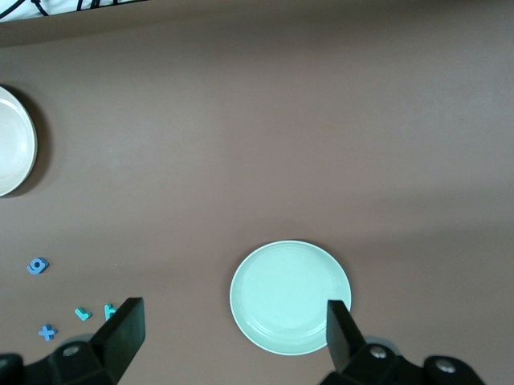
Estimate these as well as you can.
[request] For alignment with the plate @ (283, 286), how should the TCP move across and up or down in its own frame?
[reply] 55 mm to the right, then 140 mm down
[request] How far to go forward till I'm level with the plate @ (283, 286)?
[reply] Approx. 349 mm
